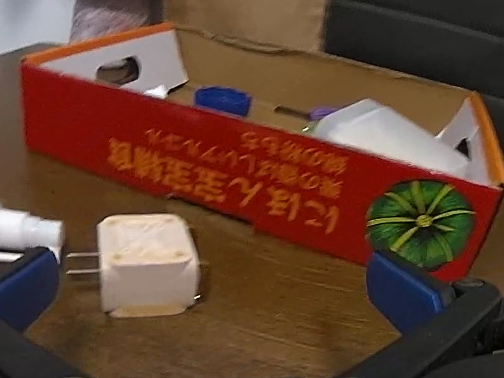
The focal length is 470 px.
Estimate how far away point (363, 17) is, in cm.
45.8
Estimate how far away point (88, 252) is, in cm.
25.1
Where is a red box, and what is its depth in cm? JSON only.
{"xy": [314, 193], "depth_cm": 26.0}
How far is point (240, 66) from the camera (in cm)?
50.2
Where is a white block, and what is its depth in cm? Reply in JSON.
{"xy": [147, 253], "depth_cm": 20.4}
